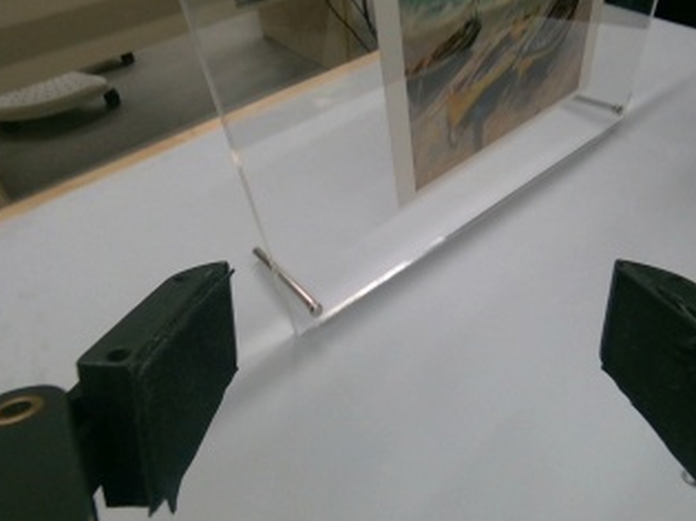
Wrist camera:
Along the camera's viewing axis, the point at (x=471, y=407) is 23.6 cm out.
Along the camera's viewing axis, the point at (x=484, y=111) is 30.4 cm out.
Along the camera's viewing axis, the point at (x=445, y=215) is 33.2 cm out.
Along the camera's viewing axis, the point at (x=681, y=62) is 45.3 cm out.
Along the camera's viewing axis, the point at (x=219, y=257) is 32.1 cm out.
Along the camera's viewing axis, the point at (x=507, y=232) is 31.5 cm out.
